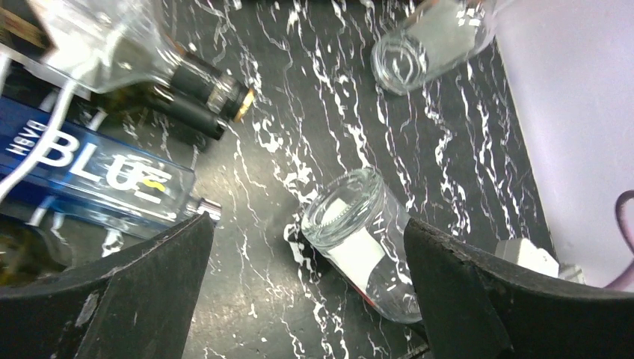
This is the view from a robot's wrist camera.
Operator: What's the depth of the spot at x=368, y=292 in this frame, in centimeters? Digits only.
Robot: 32.8
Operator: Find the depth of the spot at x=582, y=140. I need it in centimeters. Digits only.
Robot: 59.7
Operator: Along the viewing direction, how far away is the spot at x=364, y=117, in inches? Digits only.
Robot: 18.6
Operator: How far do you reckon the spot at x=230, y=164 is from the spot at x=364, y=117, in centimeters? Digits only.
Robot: 20.9
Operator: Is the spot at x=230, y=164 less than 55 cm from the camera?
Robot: yes
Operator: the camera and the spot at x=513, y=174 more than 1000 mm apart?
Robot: no
